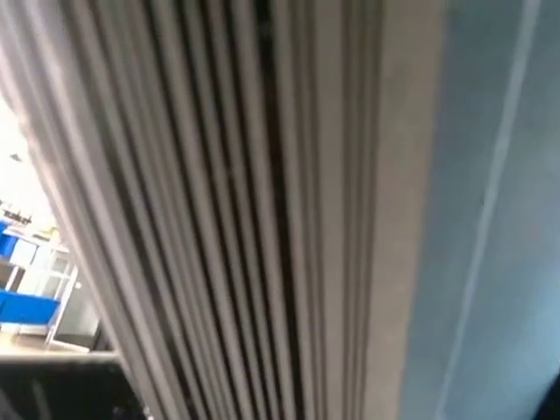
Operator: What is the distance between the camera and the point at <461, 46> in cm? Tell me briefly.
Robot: About 4cm from the camera.
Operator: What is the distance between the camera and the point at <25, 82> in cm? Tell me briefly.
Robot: About 4cm from the camera.
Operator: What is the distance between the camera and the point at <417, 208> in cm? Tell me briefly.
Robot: About 4cm from the camera.
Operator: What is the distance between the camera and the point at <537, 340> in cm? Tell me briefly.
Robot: About 5cm from the camera.
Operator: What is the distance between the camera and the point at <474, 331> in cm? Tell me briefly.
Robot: About 5cm from the camera.
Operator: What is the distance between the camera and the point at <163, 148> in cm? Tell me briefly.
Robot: About 4cm from the camera.
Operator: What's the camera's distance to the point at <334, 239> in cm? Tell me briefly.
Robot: Around 5cm.
